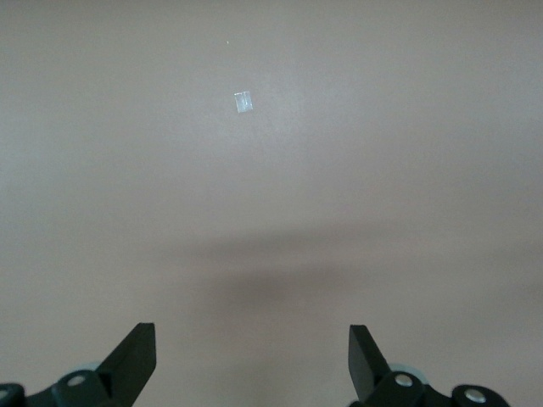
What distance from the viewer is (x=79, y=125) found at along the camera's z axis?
0.522m

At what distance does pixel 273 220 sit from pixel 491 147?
0.372m

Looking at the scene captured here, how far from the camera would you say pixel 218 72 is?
1.669ft

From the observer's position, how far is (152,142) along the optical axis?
1.728 ft

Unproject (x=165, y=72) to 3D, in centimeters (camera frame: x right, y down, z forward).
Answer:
(-17.0, -21.0, 50.9)

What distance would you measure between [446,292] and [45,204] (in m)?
0.695

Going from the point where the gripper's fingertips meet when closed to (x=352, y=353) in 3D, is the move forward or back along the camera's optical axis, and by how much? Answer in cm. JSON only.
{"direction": "back", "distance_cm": 2.2}

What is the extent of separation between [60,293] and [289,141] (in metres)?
0.474

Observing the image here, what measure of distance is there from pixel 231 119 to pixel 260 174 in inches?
3.86

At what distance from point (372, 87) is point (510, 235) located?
0.339m

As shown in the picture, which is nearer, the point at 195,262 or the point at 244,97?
the point at 244,97

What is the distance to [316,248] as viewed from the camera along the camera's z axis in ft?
1.813

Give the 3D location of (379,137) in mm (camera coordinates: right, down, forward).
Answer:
(168, -111, 524)

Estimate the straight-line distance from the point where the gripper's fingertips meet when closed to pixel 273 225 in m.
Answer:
0.385

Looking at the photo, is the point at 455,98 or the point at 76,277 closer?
the point at 455,98

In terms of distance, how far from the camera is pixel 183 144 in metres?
0.527

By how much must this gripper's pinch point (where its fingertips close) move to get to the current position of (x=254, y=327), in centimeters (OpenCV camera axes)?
(-2.5, 14.9, 41.1)

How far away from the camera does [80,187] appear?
0.539 meters

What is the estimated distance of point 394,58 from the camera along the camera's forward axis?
504 millimetres

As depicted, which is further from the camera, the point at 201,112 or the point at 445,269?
the point at 445,269

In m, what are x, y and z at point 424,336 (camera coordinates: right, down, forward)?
(0.265, 0.227, 0.574)

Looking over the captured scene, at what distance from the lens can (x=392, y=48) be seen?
50.2 centimetres

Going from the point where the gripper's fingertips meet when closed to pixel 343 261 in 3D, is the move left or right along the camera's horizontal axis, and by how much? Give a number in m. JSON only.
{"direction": "right", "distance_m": 0.127}

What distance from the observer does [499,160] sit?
52.8cm

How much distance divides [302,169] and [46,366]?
1.898 ft
